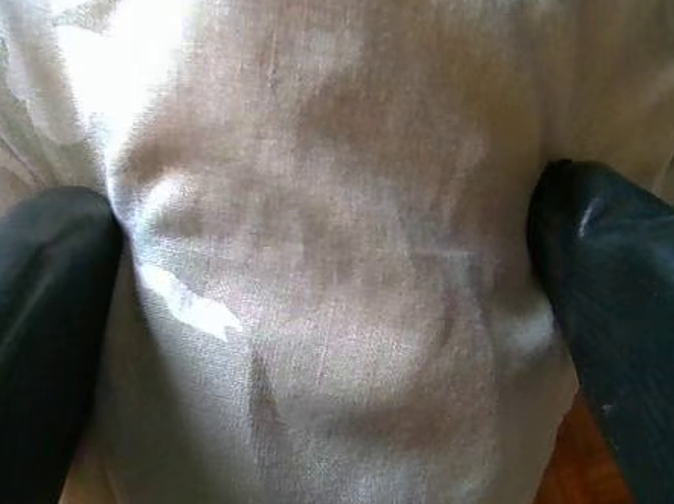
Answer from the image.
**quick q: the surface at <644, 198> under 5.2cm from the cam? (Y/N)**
N

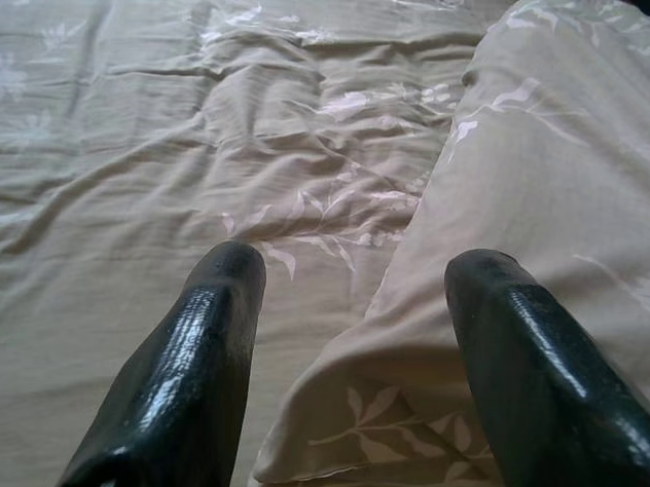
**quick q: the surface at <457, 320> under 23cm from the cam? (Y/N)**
Y

